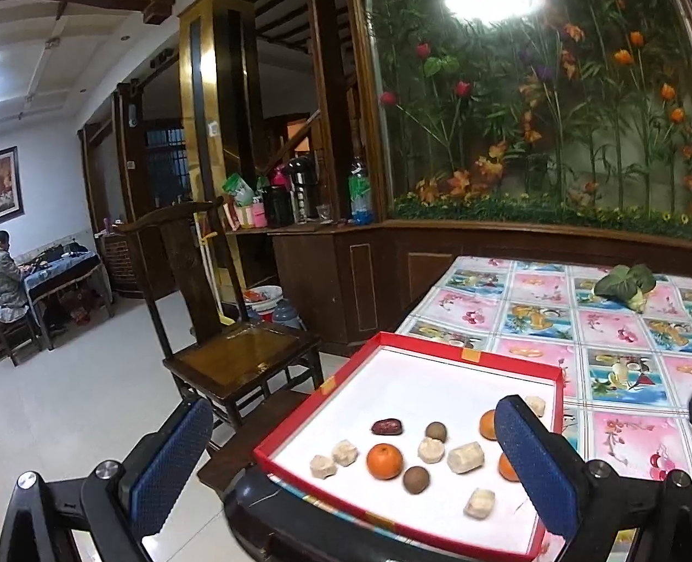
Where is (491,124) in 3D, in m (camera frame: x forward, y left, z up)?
(1.318, -0.653, 0.718)

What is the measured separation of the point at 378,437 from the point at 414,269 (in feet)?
4.629

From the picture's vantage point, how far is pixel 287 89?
473.3 centimetres

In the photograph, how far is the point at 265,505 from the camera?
0.827 ft

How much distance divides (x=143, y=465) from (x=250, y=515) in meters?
0.252

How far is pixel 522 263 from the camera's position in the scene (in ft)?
2.493

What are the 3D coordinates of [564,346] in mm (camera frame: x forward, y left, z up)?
(436, -337, -97)

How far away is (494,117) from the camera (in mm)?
1296

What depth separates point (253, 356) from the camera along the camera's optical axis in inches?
41.59

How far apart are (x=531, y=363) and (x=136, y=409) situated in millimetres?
1950

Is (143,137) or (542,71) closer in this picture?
(542,71)

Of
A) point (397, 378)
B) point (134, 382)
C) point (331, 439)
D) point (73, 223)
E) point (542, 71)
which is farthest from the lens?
point (73, 223)

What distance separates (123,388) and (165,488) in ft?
7.444

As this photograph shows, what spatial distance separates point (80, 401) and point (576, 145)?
3.130 meters

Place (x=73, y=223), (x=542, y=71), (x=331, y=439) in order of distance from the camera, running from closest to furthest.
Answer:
(x=331, y=439) → (x=542, y=71) → (x=73, y=223)

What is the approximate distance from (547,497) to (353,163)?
6.184 ft

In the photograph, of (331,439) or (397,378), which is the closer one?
(331,439)

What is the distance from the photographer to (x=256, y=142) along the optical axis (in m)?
2.178

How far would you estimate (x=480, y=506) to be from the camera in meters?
0.206

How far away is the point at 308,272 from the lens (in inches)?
71.51

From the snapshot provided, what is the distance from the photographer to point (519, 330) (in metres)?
0.505

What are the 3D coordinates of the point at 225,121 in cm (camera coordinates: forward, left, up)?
(195.4, 79.6, 105.7)
